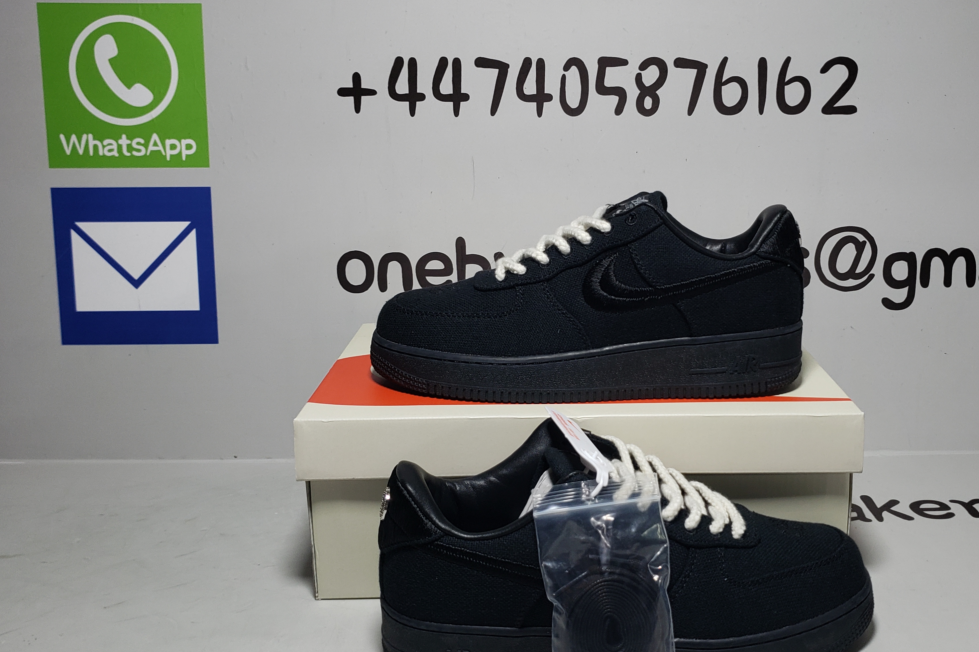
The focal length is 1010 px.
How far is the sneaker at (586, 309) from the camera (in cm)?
67.2
